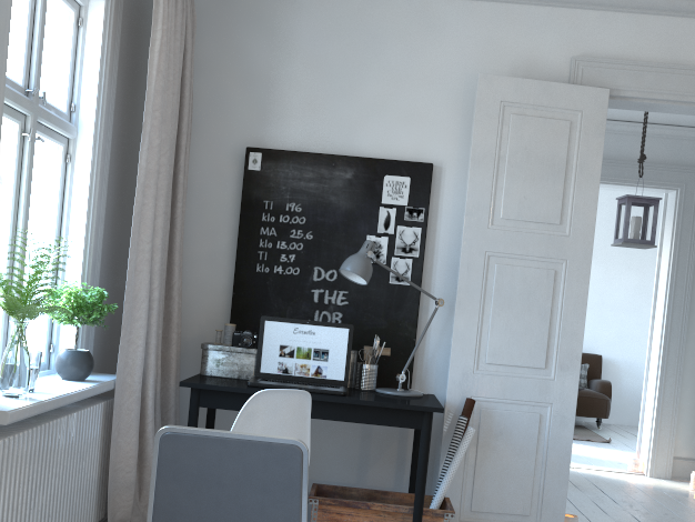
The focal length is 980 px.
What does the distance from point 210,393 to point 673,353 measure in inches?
191

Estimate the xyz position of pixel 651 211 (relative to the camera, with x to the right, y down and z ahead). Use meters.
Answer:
(1.94, -0.31, 6.39)

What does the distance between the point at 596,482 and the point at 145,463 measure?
416 cm

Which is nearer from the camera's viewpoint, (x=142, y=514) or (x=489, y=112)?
(x=142, y=514)

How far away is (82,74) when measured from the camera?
421cm

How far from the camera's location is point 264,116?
509 cm

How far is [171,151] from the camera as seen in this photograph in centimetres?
453

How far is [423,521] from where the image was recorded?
4387 millimetres

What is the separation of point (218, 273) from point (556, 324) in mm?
1732

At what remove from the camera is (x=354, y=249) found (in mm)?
4996

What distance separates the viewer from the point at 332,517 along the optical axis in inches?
173

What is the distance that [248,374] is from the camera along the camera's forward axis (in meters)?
4.67

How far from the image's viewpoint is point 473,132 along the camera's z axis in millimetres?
4887

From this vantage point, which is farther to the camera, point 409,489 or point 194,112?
point 194,112

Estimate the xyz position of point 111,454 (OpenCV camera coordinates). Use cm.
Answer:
(-101, 83, 415)

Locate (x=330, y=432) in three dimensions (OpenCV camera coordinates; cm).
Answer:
(-9, 88, 501)

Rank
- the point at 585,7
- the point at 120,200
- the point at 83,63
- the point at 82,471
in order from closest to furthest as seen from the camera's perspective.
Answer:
1. the point at 82,471
2. the point at 83,63
3. the point at 120,200
4. the point at 585,7

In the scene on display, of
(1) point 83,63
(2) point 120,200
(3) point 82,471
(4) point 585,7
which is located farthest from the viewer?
(4) point 585,7

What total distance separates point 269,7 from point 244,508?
3.14 metres

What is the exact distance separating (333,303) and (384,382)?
1.56 feet

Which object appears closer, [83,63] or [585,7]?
[83,63]

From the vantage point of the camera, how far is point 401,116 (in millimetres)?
5077

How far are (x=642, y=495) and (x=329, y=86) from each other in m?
3.86
